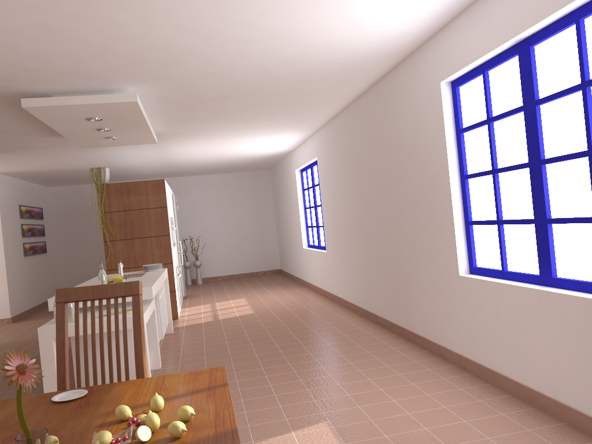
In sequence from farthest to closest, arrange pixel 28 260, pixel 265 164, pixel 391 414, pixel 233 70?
1. pixel 265 164
2. pixel 28 260
3. pixel 233 70
4. pixel 391 414

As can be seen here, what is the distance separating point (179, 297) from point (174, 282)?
1.95ft

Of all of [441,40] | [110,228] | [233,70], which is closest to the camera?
[441,40]

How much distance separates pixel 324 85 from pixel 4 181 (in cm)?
652

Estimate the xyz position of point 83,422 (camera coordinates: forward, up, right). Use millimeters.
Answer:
(1419, -554, -588)

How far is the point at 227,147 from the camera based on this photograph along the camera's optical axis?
8.22 metres

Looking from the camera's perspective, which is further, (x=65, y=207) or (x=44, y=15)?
(x=65, y=207)

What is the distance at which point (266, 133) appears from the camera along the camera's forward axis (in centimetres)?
729

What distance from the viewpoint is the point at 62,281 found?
449 inches

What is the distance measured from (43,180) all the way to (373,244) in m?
7.34

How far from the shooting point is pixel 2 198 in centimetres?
860

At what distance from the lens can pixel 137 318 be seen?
1.99 metres

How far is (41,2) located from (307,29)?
5.24 ft

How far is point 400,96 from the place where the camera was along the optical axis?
4508 mm

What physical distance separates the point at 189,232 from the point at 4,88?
26.3ft

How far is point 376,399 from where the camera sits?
3393 millimetres

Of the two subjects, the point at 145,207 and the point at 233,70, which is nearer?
the point at 233,70

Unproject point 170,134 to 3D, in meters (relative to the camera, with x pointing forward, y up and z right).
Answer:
(6.63, 1.13, -1.62)

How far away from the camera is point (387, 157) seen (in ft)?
16.2

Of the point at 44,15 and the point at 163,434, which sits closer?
the point at 163,434

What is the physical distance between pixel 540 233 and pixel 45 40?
126 inches

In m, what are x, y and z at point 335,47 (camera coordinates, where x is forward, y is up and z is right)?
(3.84, 1.31, 0.29)

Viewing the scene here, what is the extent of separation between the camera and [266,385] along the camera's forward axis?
3.91 meters
